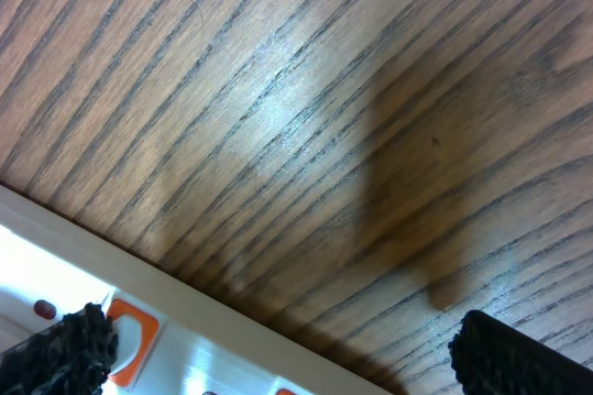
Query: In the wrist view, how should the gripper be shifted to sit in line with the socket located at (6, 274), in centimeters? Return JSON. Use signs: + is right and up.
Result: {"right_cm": -8.0, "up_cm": 0.9}
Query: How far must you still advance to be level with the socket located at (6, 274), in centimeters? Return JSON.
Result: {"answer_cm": 1.0}
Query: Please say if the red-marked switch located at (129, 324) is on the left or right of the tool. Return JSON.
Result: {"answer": "left"}
